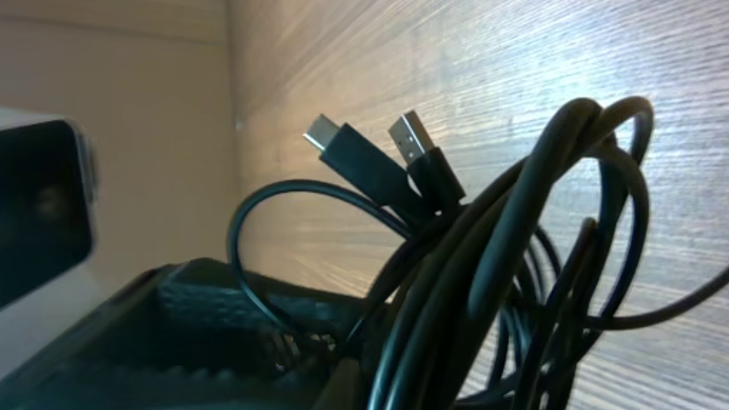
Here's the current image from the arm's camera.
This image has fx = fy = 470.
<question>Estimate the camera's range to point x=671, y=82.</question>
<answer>8.1 in</answer>
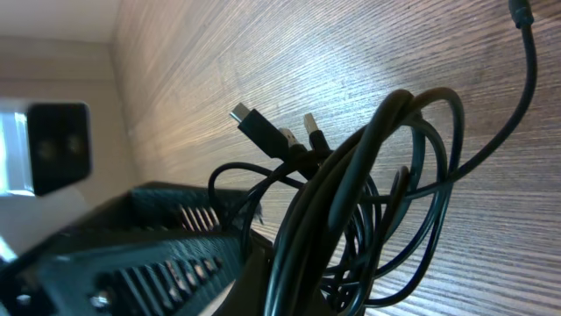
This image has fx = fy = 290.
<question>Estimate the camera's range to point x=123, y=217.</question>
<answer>6.4 in</answer>
